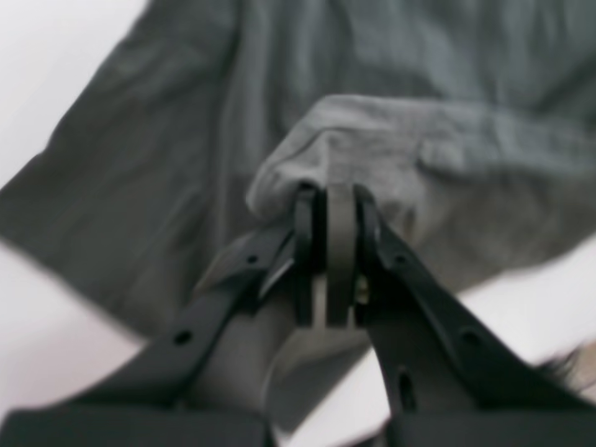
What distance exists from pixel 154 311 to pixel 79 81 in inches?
5.43

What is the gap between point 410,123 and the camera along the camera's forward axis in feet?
0.531

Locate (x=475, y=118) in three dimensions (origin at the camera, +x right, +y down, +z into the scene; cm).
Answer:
(8.7, -5.2, 15.8)

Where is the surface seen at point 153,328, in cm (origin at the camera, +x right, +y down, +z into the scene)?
(-8.8, 6.5, 21.7)

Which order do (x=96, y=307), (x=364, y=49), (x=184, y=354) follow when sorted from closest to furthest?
(x=184, y=354)
(x=364, y=49)
(x=96, y=307)

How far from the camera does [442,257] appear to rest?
0.572 ft

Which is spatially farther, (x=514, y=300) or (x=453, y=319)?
(x=514, y=300)

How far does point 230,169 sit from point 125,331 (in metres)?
0.146

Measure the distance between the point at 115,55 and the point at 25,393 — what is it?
0.888ft

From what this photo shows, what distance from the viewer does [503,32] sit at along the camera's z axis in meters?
0.151

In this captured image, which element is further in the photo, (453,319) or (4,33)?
(4,33)

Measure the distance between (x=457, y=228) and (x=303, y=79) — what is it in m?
0.109

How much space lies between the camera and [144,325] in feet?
0.712

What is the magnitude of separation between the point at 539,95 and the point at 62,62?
0.832 ft

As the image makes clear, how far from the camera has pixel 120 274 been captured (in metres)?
0.213

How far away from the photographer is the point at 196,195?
193 mm

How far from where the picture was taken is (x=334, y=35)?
0.534 feet

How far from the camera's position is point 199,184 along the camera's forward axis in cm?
19.1

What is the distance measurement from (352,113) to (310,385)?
0.560 feet

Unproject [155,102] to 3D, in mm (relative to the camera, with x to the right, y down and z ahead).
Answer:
(-74, -63, 185)

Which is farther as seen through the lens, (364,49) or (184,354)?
(364,49)

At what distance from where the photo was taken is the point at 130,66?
18.5 centimetres

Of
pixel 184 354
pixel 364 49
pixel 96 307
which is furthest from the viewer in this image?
pixel 96 307
